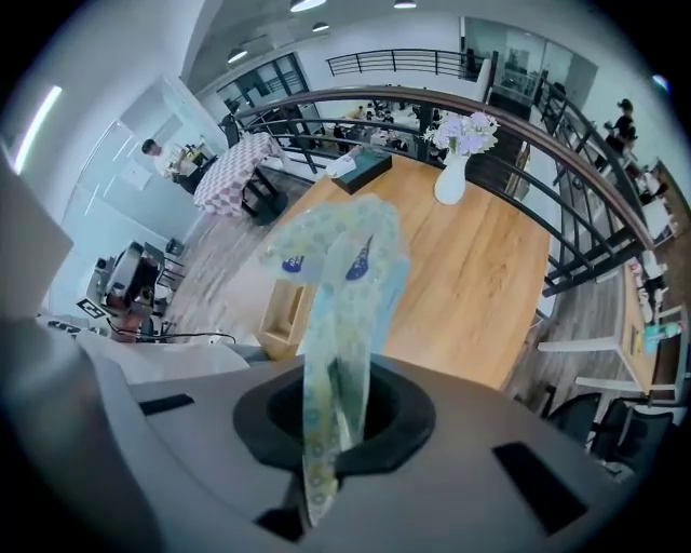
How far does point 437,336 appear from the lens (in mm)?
406

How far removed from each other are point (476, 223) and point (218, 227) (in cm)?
313.8

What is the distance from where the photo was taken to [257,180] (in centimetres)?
215.7

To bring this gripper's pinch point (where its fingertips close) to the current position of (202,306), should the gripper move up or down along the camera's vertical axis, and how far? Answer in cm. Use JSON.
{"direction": "down", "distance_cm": 41.4}

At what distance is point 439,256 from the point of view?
475 mm

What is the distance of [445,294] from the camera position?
436mm

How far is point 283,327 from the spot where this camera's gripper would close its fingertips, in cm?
49.2

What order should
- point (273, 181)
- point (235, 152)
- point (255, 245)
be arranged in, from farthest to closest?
1. point (273, 181)
2. point (255, 245)
3. point (235, 152)

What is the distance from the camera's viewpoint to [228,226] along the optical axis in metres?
2.183

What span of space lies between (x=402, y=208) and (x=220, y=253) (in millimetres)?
2450

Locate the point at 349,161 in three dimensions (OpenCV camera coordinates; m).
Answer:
(0.029, -0.447, 0.586)

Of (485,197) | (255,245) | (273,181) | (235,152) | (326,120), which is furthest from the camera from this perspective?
(273,181)

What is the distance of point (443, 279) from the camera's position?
45.1 centimetres

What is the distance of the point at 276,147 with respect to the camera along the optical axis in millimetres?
1304

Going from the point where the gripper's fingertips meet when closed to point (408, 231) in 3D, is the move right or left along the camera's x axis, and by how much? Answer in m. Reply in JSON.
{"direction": "right", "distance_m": 0.236}

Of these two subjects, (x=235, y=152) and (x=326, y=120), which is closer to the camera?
(x=326, y=120)

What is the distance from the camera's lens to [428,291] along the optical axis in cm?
45.4

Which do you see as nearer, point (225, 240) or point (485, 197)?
point (485, 197)

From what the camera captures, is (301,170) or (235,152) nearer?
(235,152)

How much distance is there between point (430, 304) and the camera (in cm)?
44.1

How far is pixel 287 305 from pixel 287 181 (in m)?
2.161

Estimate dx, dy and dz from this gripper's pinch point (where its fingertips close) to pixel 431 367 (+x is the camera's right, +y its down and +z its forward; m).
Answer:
(0.255, 0.213, 0.277)

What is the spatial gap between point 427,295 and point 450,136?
42.9 cm

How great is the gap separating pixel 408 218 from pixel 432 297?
0.288 m

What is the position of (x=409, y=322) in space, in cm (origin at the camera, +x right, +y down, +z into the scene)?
(19.5, 14.5, 44.0)

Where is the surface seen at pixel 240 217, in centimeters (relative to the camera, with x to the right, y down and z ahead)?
(-152.8, -81.9, 215.6)

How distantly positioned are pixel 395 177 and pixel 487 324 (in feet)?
2.115
